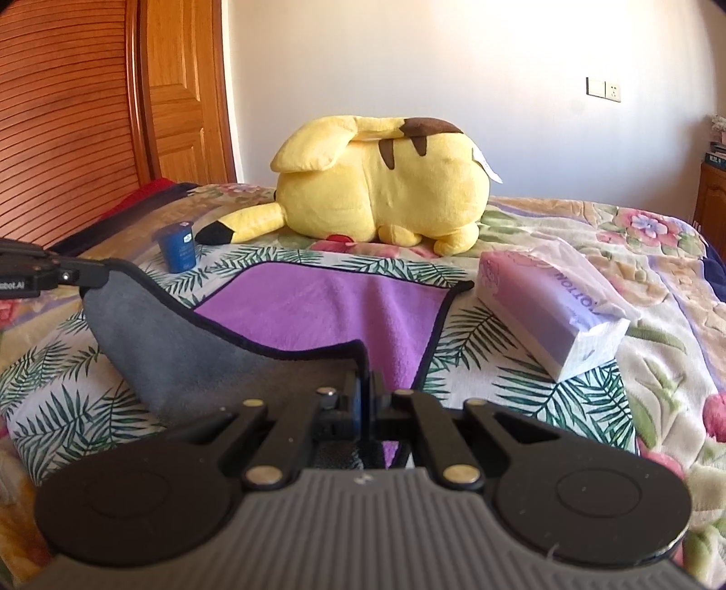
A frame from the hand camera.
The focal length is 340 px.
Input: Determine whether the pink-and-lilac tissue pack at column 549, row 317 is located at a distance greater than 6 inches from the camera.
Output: yes
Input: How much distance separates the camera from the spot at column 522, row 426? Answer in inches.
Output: I'd estimate 2.8 inches.
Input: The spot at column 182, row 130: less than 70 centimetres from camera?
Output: no
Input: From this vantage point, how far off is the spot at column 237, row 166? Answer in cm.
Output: Somewhere near 176.4 centimetres.
